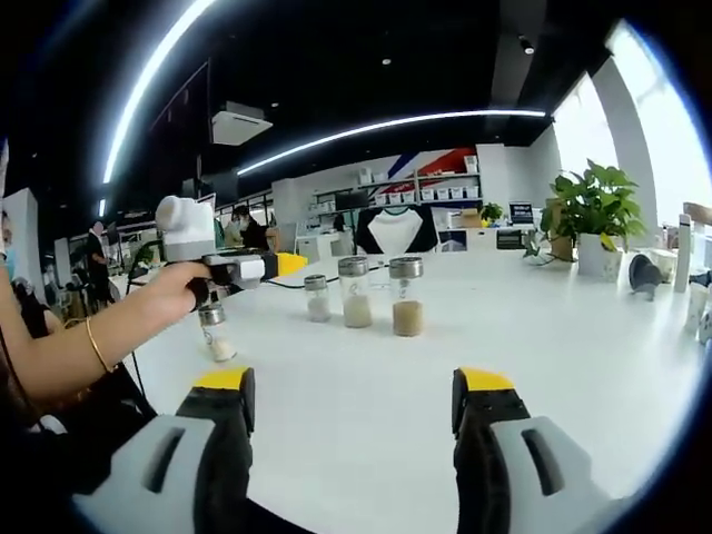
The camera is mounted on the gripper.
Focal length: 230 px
in camera coordinates (x right, y down, z forward), what is the position of the small jar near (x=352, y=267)? use centimeters. [-0.2, 0.2, 39.7]
Assuming the axes x right, y down, z forward, what is the location of the seasoning bottle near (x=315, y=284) in centimeters relative to the camera? [-7.3, 3.5, 44.6]
